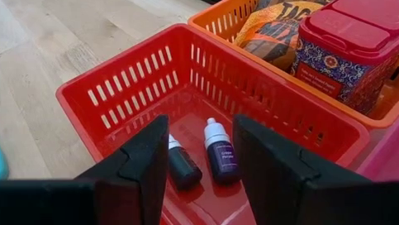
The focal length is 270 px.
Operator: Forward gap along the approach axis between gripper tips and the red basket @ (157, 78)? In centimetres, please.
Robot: 11.3 centimetres
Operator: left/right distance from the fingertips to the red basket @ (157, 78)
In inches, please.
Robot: 1.0 inches left
